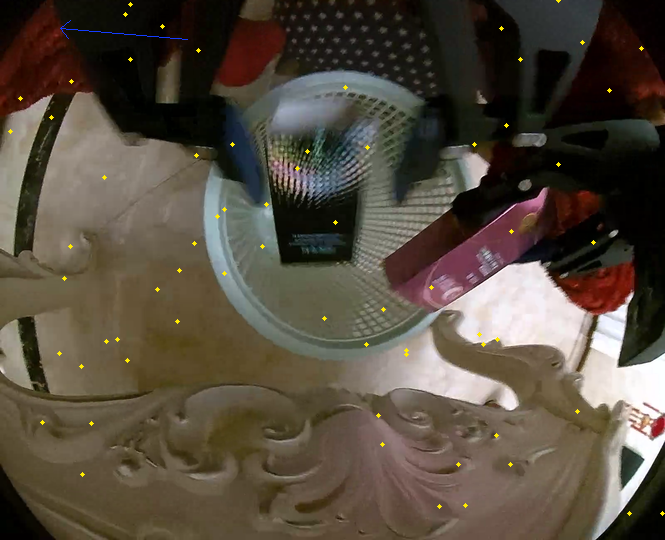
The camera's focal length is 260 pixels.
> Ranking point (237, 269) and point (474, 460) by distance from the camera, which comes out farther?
Point (237, 269).
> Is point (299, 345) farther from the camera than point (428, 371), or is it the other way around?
Point (428, 371).
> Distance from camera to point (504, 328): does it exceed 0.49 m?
Yes.
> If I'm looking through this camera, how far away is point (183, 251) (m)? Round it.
0.36 m.
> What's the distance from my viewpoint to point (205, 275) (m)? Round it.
0.38 m.
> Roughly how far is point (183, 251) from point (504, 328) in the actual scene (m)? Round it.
0.88 m.
